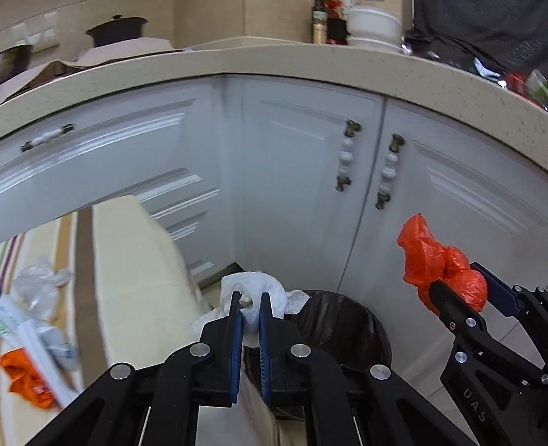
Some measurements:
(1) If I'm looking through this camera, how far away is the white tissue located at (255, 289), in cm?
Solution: 12.3 cm
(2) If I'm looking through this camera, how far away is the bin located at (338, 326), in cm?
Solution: 48.9 cm
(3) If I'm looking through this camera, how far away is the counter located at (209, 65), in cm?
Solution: 48.1 cm
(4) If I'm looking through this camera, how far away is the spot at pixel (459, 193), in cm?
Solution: 28.0 cm
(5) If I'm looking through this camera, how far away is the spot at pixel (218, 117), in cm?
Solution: 59.1 cm
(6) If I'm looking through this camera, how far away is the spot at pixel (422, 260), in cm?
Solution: 15.3 cm
